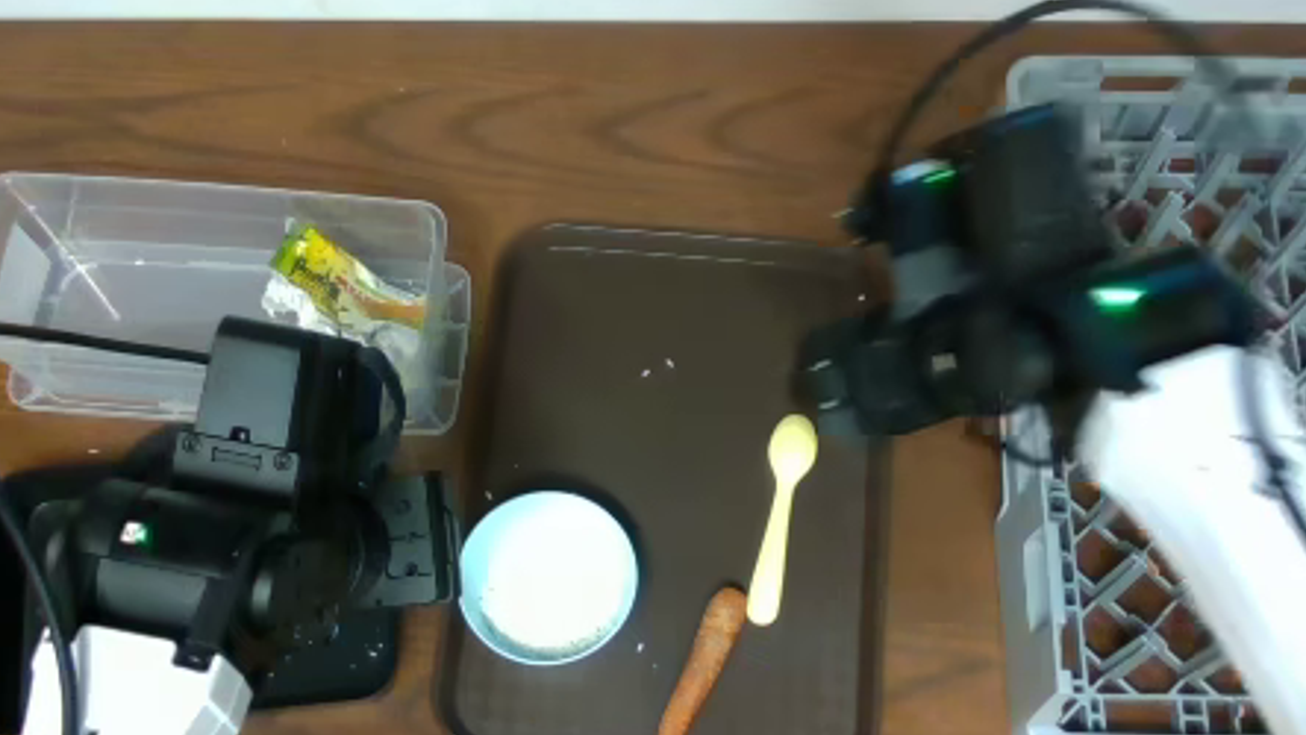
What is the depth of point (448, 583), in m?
0.666
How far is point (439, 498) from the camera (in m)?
0.673
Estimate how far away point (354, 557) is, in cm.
60.9
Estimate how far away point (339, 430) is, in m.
0.568
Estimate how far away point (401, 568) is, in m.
0.649
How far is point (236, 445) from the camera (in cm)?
53.2
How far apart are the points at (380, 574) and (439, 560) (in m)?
0.031
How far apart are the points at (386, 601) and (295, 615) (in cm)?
13.3
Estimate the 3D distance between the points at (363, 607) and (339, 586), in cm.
5.0
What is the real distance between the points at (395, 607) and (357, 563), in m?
0.044
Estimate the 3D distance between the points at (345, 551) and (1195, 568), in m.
0.350
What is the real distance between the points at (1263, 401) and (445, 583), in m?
0.376
